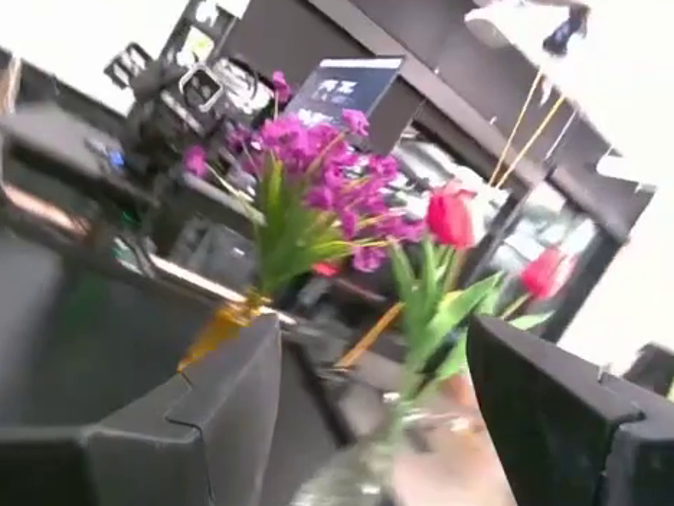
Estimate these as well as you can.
Question: the spot at x=653, y=278 vs the spot at x=225, y=95, which is further away
Answer: The spot at x=653, y=278

Question: the spot at x=517, y=67 vs the spot at x=625, y=351, which is further away
Answer: The spot at x=625, y=351

Question: the spot at x=347, y=67 vs the spot at x=143, y=121, which is further away
Answer: The spot at x=347, y=67

Question: Please compute the straight-line distance between the spot at x=376, y=294 and the spot at x=517, y=67.
Answer: 8.3 feet

Question: In three-dimensional space, how far apart are the spot at x=653, y=278 and the spot at x=143, y=121?
Answer: 18.5 feet

